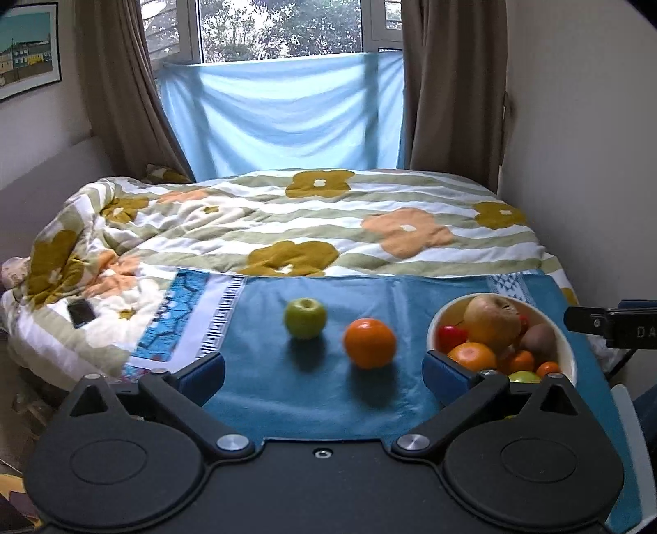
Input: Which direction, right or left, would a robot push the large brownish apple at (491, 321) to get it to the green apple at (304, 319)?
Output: left
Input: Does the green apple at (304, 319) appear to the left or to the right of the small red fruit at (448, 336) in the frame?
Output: left
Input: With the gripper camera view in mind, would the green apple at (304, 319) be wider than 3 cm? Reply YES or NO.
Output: YES
